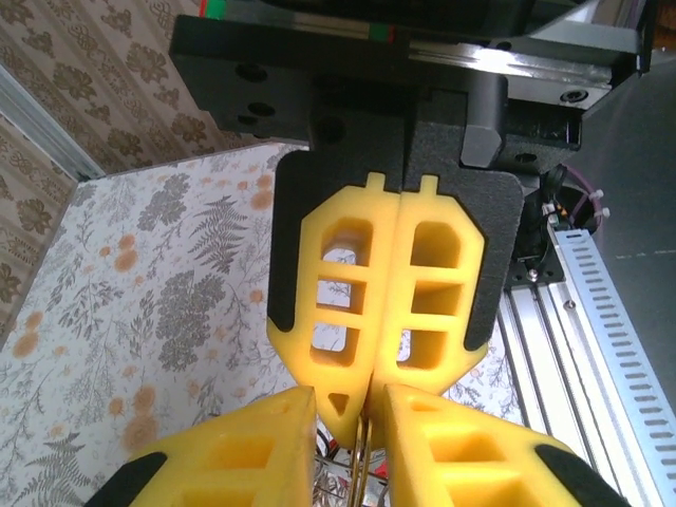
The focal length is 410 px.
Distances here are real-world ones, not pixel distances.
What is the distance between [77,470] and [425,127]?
584mm

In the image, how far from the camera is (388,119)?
0.087 metres

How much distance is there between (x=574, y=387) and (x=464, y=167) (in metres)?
0.414

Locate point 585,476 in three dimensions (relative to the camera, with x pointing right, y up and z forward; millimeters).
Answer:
(34, -31, 57)

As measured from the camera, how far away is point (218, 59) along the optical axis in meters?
0.082

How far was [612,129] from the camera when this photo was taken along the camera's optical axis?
1.910 feet

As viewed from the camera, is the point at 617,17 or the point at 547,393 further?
the point at 617,17

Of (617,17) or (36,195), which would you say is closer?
(617,17)

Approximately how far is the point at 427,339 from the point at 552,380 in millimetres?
391

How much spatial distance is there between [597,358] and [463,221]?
0.425 m

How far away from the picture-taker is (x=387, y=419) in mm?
73

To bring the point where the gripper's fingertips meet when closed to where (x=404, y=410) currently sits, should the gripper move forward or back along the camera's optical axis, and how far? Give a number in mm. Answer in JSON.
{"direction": "back", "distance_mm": 17}

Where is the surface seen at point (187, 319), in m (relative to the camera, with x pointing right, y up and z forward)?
(-0.212, -0.090, 0.564)

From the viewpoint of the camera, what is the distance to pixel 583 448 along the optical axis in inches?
14.99

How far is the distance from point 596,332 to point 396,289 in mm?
439

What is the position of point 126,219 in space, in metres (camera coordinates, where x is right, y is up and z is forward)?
(-0.375, 0.061, 0.713)

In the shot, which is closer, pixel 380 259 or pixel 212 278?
pixel 380 259

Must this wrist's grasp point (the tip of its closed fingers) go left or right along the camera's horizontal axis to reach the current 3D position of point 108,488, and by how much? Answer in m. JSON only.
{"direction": "left", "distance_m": 0.034}

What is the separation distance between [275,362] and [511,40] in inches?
18.24

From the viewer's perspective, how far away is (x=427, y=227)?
0.300 ft

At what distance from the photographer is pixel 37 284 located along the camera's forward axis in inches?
26.42

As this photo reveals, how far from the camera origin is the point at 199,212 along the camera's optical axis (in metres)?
0.679

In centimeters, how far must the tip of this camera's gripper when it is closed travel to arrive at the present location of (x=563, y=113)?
9.1

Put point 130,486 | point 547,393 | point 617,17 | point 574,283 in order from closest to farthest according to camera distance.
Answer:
point 130,486 → point 547,393 → point 574,283 → point 617,17

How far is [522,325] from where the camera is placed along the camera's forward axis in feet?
1.500

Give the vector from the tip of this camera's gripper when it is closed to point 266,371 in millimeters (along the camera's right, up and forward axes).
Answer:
(-92, -107, 402)

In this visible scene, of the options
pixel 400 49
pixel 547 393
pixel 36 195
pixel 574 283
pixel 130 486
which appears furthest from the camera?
pixel 36 195
